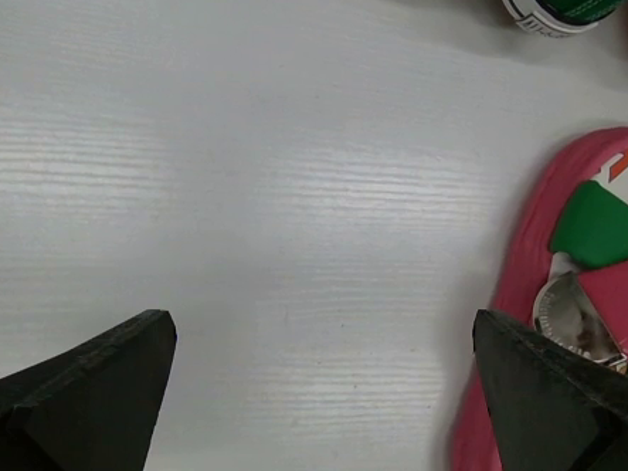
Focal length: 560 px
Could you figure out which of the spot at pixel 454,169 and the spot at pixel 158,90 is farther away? spot at pixel 454,169
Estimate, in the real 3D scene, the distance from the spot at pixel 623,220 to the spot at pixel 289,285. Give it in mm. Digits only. 180
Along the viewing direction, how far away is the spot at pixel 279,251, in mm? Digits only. 287
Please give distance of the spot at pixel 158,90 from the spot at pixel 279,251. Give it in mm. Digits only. 97
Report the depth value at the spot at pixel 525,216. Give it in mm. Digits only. 314
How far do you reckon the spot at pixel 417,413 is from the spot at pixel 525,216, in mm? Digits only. 129
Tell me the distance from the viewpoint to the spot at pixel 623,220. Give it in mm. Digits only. 286
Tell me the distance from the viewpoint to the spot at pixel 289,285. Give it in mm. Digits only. 289
